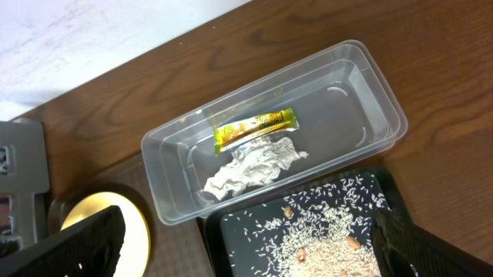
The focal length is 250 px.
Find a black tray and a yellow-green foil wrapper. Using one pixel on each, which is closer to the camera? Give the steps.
Black tray: at (377, 175), depth ≈ 35.4 cm
Yellow-green foil wrapper: at (239, 131), depth ≈ 39.5 cm
Compare the depths: 35.4 < 39.5
Closer to the camera: black tray
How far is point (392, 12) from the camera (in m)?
0.395
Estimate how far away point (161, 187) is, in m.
0.345
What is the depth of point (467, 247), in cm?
31.4
